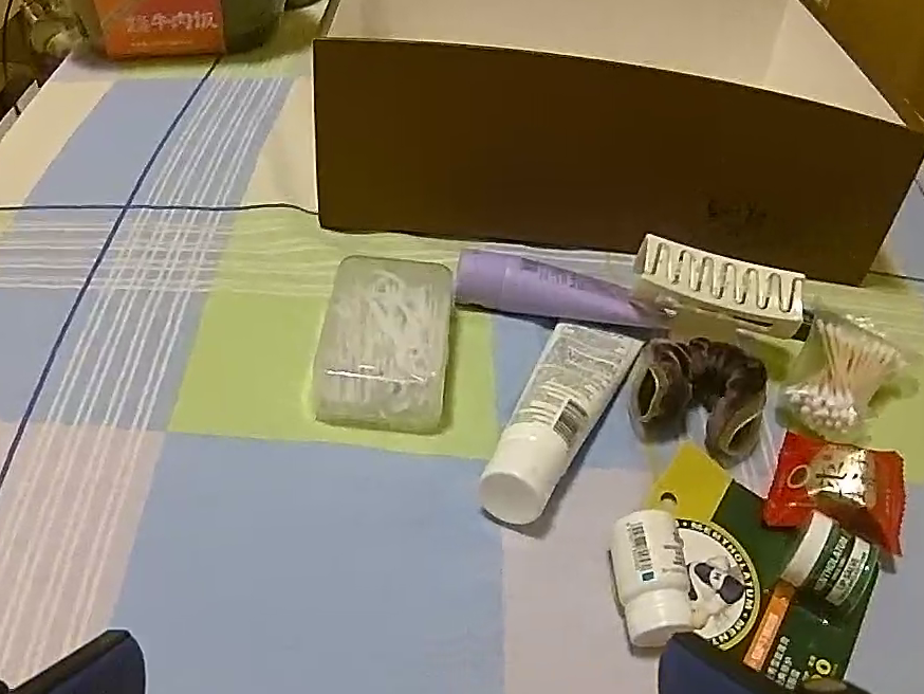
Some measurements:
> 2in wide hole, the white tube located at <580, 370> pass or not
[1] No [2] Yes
[2] Yes
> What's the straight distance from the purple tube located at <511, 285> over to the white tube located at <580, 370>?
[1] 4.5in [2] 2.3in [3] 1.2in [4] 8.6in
[2] 2.3in
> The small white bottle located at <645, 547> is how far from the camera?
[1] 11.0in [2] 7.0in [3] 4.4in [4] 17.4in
[1] 11.0in
